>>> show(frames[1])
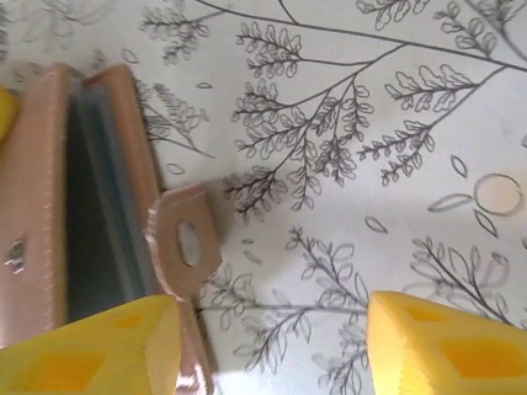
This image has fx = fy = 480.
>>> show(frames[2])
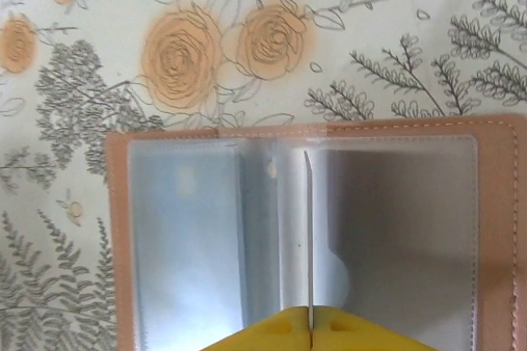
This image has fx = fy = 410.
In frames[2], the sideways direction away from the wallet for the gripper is left.
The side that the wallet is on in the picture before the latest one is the left.
